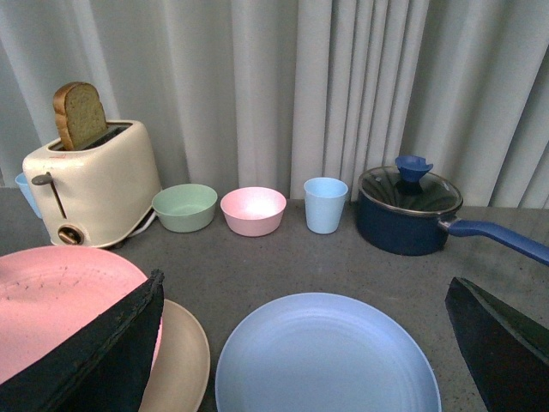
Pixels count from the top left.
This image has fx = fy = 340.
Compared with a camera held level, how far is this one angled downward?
31 degrees
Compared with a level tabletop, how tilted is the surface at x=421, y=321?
0 degrees
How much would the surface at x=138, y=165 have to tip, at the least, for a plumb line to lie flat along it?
5 degrees
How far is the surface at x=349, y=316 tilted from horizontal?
30 degrees
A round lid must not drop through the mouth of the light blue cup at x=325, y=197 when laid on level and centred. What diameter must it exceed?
6.9 centimetres
